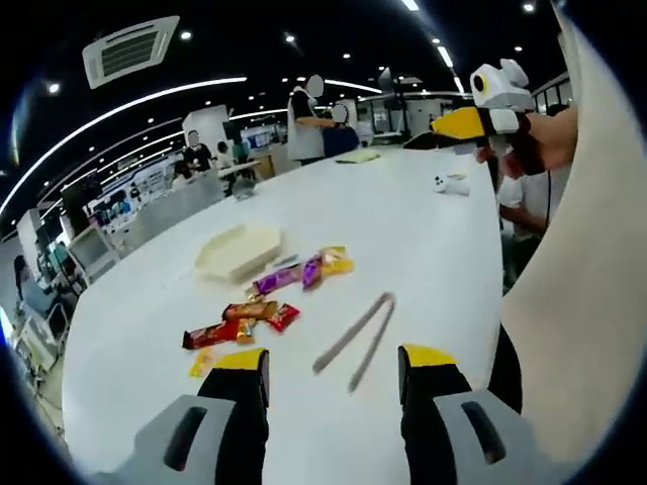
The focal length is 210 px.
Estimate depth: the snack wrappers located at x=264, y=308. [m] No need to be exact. 0.29
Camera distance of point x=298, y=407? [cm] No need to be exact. 17
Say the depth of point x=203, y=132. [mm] 3903
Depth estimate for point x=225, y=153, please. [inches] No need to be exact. 132
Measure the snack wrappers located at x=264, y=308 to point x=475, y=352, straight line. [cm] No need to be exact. 28
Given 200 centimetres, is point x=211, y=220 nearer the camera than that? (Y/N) Y
